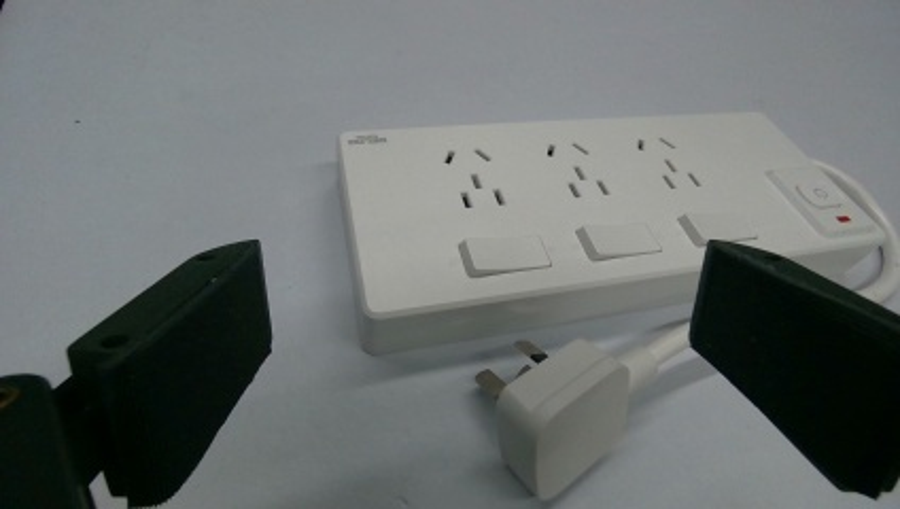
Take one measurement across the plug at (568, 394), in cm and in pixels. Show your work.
Real size ~ 3.9 cm
Edge pixels: (525, 341), (610, 447)
Size in the image = sqrt((610 - 525)**2 + (447 - 341)**2) = 136 px
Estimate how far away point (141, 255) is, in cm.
16.5
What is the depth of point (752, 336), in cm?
8.3
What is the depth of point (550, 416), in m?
0.112
